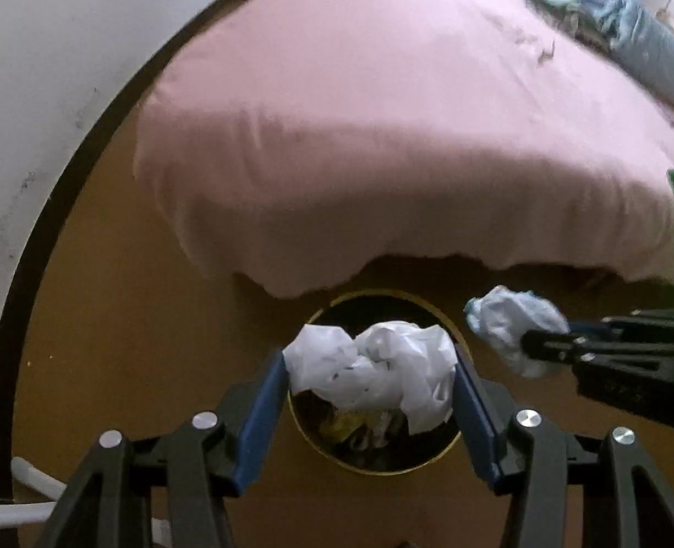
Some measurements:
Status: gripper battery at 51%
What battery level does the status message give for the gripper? The gripper battery is at 51%.
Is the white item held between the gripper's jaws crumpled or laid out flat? It is crumpled.
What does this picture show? A gripper holds a crumpled white item over a round, dark bin with a yellowish rim, near a bed with a pink cover, while another gripper at the right holds a second crumpled item.
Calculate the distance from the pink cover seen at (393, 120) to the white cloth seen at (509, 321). 27.1 cm
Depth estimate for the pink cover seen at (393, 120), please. 36.4 cm
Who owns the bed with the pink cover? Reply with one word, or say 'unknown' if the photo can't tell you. Unknown
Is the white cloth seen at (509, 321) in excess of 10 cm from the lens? yes
